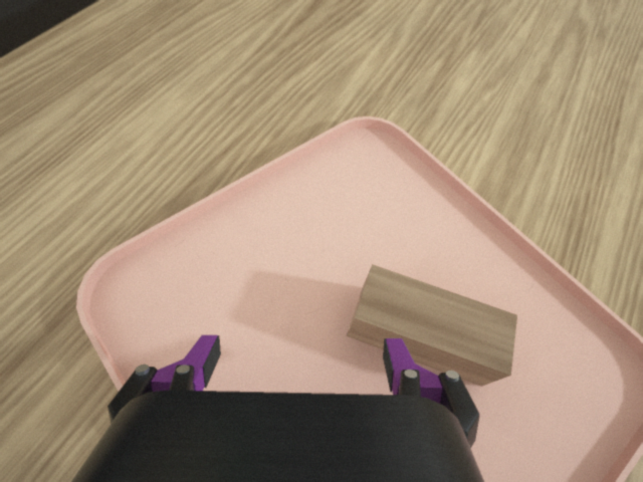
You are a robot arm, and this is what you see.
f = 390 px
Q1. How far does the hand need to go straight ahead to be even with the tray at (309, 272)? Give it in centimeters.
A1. 6.5 centimeters

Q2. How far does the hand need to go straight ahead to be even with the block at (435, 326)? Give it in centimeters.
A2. 1.8 centimeters

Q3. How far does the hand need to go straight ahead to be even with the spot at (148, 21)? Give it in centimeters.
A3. 23.1 centimeters

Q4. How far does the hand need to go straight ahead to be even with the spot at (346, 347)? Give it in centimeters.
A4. 3.4 centimeters

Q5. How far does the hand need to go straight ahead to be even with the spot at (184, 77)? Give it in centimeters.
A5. 18.3 centimeters

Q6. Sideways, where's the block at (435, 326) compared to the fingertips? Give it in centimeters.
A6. right by 6.3 centimeters

